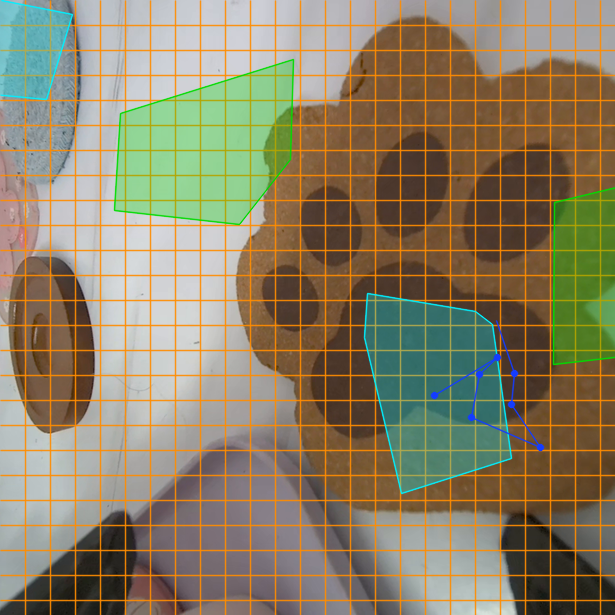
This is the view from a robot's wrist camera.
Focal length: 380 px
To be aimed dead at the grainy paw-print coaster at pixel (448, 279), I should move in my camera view up.
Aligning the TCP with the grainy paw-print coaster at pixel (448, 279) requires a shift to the right.
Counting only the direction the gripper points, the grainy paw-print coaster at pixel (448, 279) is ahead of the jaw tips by 1.1 inches.
